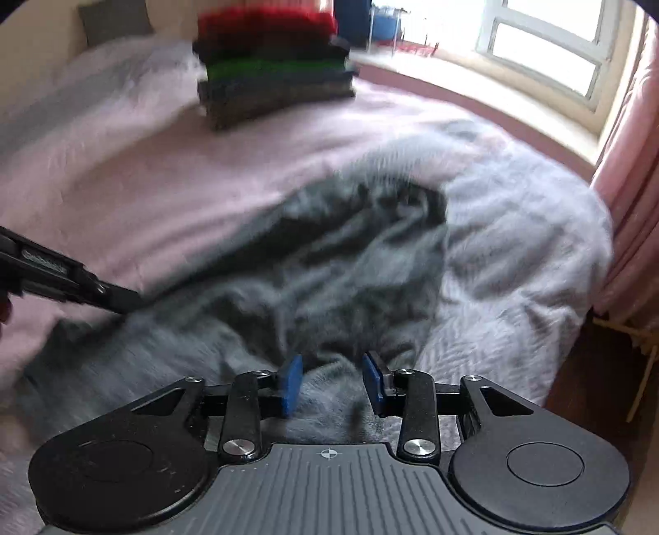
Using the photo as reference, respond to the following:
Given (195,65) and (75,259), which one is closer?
(75,259)

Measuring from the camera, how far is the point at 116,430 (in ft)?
0.168

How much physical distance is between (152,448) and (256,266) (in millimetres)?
196

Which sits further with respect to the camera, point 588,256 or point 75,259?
point 75,259

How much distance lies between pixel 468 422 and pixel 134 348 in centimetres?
21.3

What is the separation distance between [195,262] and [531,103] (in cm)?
144.9

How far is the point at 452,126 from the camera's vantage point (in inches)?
16.80

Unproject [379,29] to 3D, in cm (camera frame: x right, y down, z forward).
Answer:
(29.9, -144.2, 130.9)

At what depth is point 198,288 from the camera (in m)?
0.223

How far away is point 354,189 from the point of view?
30.7cm

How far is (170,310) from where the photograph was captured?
0.207 m

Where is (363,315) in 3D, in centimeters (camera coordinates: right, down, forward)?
(2.3, 2.3, 19.1)

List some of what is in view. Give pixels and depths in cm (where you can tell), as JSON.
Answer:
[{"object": "paler grey-white blanket", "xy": [527, 246], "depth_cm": 23.9}, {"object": "bright window", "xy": [543, 49]}, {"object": "grey garment", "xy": [342, 263], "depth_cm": 22.8}]

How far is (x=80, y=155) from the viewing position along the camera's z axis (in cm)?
42.3

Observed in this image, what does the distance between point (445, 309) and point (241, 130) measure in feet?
1.340

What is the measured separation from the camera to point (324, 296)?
0.663 ft

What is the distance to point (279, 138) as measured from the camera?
0.398m

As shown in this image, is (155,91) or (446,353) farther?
(155,91)
